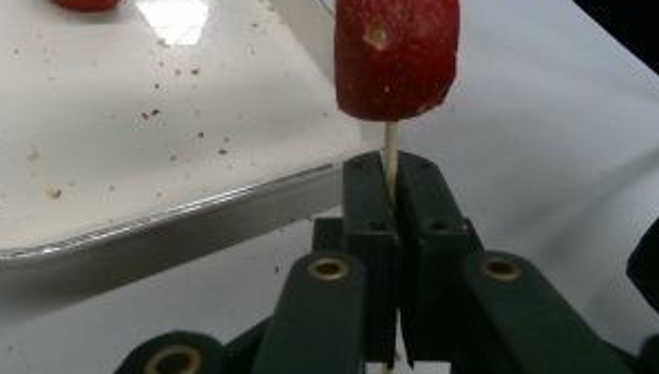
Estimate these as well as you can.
Q1. distance from camera to the tray at (87, 153)?
A1. 129 mm.

Q2. What's the camera's distance to the surface at (480, 202)?
A2. 192 mm.

Q3. What's the z-distance of the thin wooden skewer at (388, 151) from the camera?
A3. 89 mm.

Q4. Is the surface at (160, 246) more than 240 mm from where the picture was taken?
A4. No.

Q5. From where this photo was taken, how far away is the surface at (140, 173)?
A5. 132 mm.

Q6. I want to know how far the surface at (657, 129) is from the camera.
A6. 322 mm.

Q7. Please tell me the depth of the surface at (43, 335) as seen from the camera.
A7. 103 mm.

